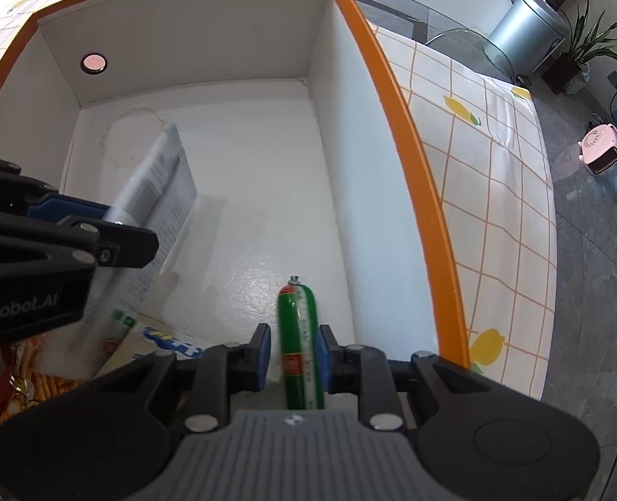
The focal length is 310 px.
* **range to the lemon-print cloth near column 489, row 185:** 259 mm
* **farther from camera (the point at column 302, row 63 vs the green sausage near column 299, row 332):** the point at column 302, row 63
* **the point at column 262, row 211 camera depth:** 210 mm
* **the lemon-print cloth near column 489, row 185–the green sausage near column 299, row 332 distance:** 230 mm
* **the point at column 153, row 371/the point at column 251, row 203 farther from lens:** the point at column 251, row 203
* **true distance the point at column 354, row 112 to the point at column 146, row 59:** 167 mm
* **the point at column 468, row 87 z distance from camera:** 301 mm
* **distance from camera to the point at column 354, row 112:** 160 mm
